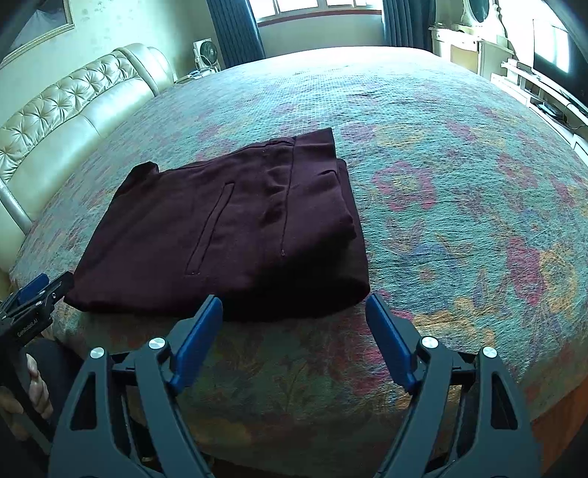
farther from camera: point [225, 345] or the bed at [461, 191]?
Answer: Of point [225, 345] and the bed at [461, 191], the camera is farther from the bed at [461, 191].
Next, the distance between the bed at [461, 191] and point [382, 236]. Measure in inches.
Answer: Going straight from the bed at [461, 191] to point [382, 236] covers 4.6in.
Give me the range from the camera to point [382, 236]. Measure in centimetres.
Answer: Relative to the camera, point [382, 236] sits at a depth of 17.4cm.
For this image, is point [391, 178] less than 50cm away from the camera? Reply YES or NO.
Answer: YES
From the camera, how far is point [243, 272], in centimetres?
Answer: The camera sees point [243, 272] at a depth of 13.2cm.
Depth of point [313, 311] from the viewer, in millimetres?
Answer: Seen from the camera, point [313, 311] lies at a depth of 139mm.
